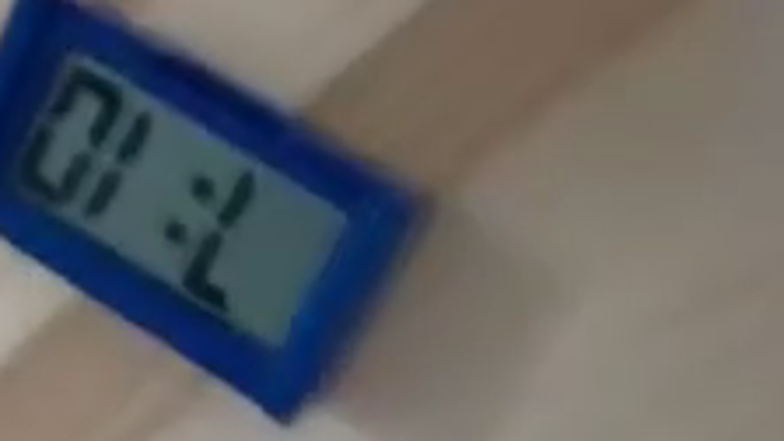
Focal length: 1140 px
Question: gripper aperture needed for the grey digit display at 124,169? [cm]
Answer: Roughly 2.1cm.

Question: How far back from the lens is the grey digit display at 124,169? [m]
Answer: 0.154m, roughly.

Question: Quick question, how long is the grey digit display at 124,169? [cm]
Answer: About 4.4cm.

